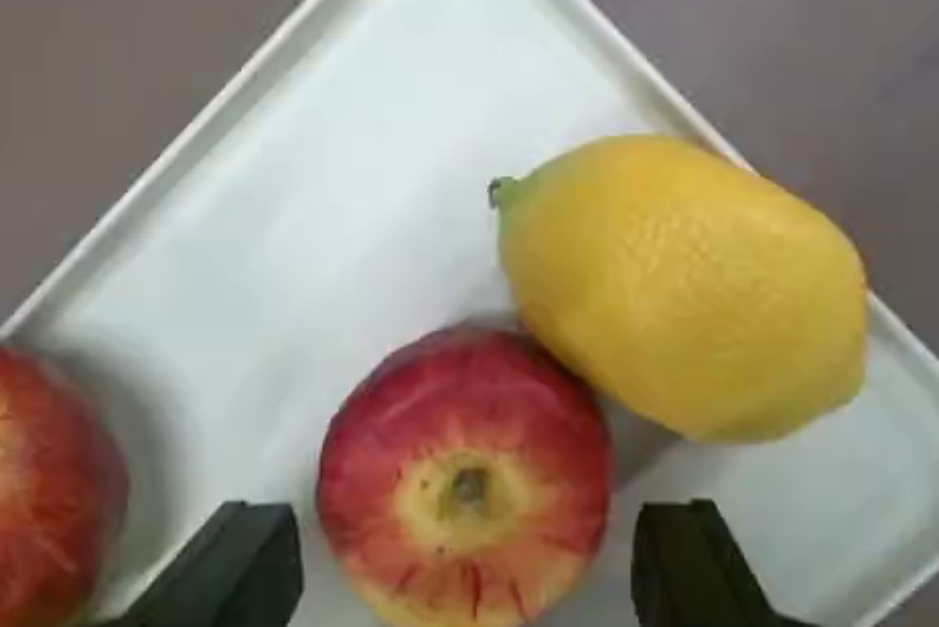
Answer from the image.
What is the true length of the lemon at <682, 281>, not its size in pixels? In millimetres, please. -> 99 mm or so.
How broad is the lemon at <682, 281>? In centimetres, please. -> Close to 5.4 cm.
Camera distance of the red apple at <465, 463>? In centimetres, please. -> 16.4 cm from the camera.
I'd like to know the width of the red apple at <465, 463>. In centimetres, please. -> 6.4 cm, roughly.
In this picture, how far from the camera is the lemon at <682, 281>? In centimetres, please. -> The depth is 15.2 cm.
